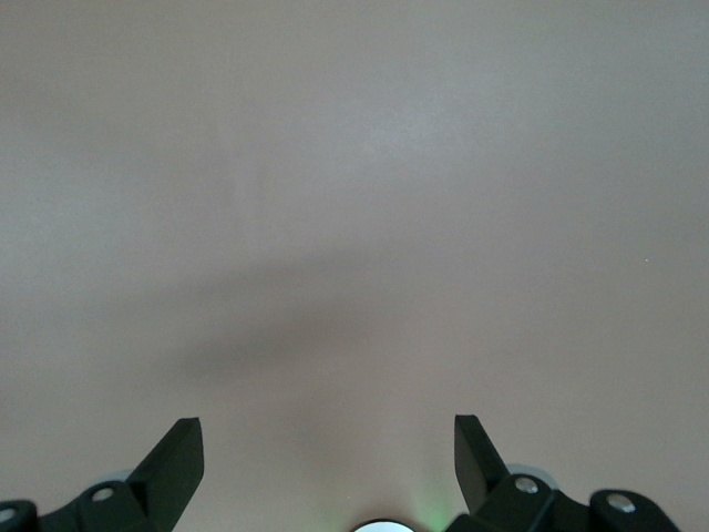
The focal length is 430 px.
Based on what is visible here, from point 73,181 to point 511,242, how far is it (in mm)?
638

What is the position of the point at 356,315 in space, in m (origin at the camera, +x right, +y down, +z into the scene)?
(-0.002, 0.072, 0.649)

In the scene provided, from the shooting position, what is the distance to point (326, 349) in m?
0.660

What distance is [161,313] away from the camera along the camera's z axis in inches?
25.50

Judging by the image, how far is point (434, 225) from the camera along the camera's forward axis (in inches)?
24.50

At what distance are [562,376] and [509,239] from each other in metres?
0.236

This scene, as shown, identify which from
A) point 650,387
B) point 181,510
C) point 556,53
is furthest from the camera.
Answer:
point 650,387

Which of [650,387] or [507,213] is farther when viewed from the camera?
[650,387]

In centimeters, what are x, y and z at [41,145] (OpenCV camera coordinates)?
(-44.6, -17.2, 60.0)

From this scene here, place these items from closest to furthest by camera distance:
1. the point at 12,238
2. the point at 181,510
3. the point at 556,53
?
1. the point at 181,510
2. the point at 556,53
3. the point at 12,238

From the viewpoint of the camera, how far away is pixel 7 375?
66.9cm

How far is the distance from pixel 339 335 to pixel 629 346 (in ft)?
1.474

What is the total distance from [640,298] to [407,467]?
0.450 metres

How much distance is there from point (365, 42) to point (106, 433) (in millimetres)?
716

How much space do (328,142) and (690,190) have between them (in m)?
0.523

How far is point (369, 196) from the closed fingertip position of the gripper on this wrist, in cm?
48.0

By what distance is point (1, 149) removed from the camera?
0.601 m

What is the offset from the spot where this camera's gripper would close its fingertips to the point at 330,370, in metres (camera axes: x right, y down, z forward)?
(-0.031, 0.100, 0.503)

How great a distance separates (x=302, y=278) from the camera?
63.9 cm

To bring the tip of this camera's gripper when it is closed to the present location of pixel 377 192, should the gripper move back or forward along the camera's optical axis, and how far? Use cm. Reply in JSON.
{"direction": "forward", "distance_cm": 45.0}

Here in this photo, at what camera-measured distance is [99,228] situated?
0.623 meters

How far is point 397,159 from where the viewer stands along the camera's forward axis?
60.3cm

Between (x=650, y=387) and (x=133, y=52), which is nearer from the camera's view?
(x=133, y=52)

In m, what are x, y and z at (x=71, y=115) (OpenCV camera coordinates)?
(-0.399, -0.212, 0.592)

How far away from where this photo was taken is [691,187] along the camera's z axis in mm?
609

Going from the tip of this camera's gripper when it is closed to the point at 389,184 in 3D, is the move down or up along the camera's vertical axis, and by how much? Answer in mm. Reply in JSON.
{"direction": "up", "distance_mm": 178}

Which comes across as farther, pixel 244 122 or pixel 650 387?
pixel 650 387
